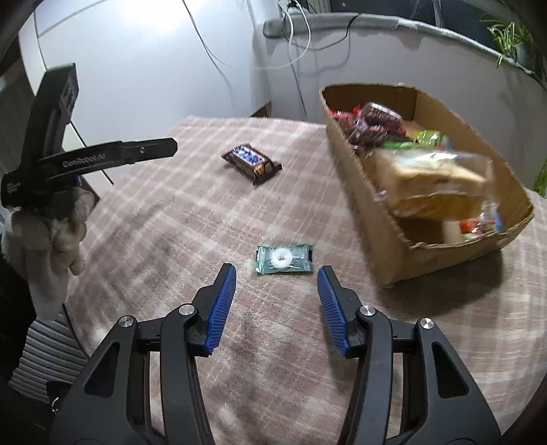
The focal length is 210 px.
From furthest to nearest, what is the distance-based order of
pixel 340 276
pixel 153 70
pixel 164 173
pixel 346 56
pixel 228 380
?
pixel 346 56
pixel 153 70
pixel 164 173
pixel 340 276
pixel 228 380

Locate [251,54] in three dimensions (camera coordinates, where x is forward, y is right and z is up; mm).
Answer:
(540, -78, 529)

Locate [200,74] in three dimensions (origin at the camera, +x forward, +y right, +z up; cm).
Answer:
(42.7, -19.1, 36.4)

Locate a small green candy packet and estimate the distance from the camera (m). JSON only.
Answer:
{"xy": [283, 259], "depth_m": 0.164}

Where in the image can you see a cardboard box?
(365,191)

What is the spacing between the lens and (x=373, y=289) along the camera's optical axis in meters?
0.14

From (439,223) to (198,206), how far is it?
0.826 ft

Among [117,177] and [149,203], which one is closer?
[149,203]

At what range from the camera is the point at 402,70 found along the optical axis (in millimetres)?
401

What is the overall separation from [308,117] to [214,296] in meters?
0.74

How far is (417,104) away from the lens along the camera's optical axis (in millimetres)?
235

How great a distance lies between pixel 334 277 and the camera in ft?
0.34

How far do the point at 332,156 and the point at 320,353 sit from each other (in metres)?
0.21

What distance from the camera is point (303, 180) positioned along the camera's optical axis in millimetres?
222

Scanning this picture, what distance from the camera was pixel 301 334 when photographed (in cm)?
12.6

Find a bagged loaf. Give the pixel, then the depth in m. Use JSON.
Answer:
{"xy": [434, 178], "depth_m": 0.096}

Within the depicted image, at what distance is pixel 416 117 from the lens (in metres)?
0.25

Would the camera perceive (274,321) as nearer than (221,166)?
Yes

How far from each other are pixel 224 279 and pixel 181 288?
8.9 cm

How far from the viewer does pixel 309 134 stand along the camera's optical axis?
0.28 metres
